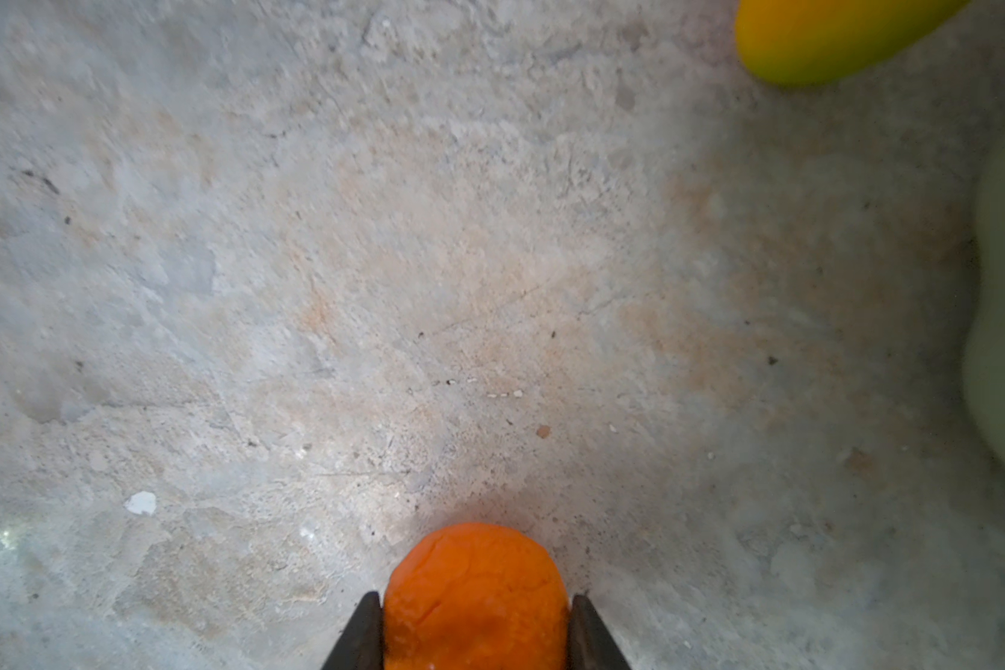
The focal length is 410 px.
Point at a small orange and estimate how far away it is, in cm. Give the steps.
Position in the image: (474, 598)
Endpoints: (384, 622), (567, 622)
Apparent size = 567 - 384 = 183 px
Physical size ≈ 3.8 cm
Depth = focal length × physical size / apparent size = 410 × 3.8 / 183 = 8.5 cm
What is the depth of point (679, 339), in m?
0.11
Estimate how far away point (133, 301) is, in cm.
11.1
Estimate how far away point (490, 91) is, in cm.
10.2
